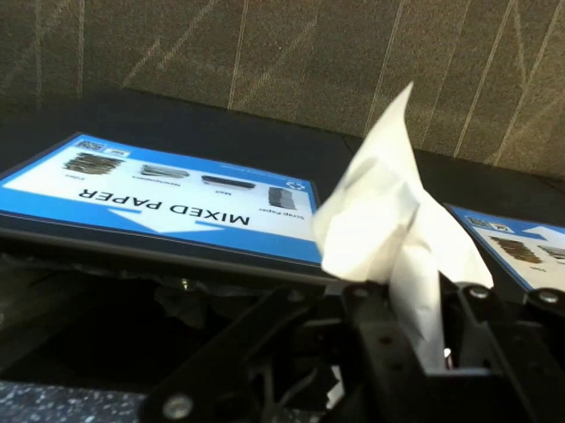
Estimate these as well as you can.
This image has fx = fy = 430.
I'd like to know the distance between the wad at (376, 223) and the spot at pixel (552, 295). 6 centimeters
Which would the camera see as farther away: the wad at (376, 223) or the spot at pixel (418, 384)? The wad at (376, 223)
In this picture, how far from the camera is the spot at pixel (160, 114)? 71 centimeters
How far off is the spot at pixel (351, 280) from whoever took this picture? 14 centimeters
Need to know if the spot at pixel (225, 343) is further from the camera than the spot at pixel (258, 145). No
The spot at pixel (495, 262): how much farther than the spot at pixel (552, 295)? 31 centimeters
